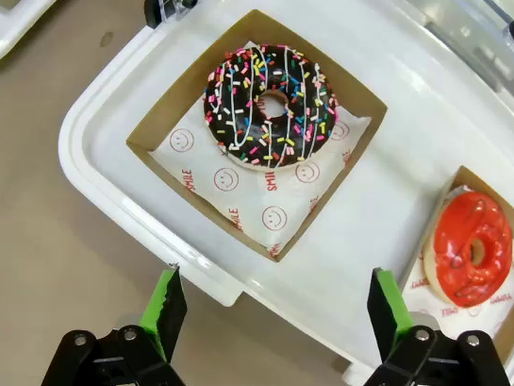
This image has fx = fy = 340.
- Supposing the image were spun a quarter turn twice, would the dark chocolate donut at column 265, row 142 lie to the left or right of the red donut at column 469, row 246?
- right
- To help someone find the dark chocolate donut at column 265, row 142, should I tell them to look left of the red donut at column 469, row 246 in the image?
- yes
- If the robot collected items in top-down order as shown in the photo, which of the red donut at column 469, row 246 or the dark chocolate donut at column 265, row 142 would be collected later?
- the red donut
